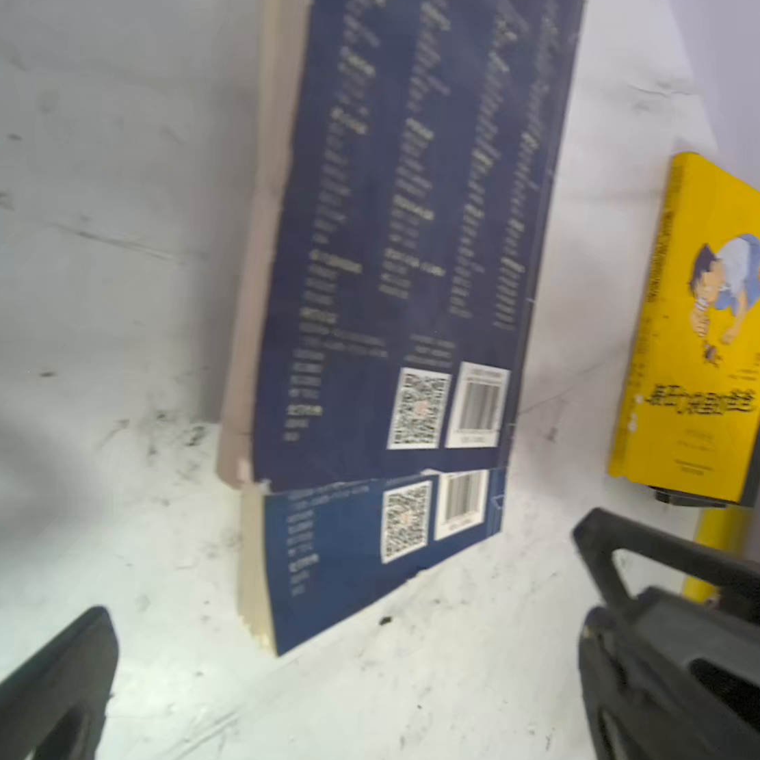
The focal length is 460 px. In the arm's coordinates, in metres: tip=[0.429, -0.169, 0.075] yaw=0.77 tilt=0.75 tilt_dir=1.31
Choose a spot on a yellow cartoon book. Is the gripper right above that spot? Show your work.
Yellow cartoon book: at (731, 240)
Going straight down, the gripper lands at: (233, 542)
Error right in the picture ≈ 0.370 m
Error up in the picture ≈ 0.113 m
Picture right, in the arm's axes = (cos(yaw), sin(yaw)) = (cos(0.77), sin(0.77)) = (0.718, 0.696)
Picture up, in the arm's axes = (-sin(yaw), cos(yaw)) = (-0.696, 0.718)
Move = error right × picture right + error up × picture up = 0.370 × (0.718, 0.696) + 0.113 × (-0.696, 0.718) = (0.187, 0.339) m
Goal = tip + move = (0.429, -0.169) + (0.187, 0.339) = (0.616, 0.170) m
Length of the move = √(0.187² + 0.339²) = 0.387 m
Lined up (within 0.02 m)? 0.387 ≥ 0.02, so no
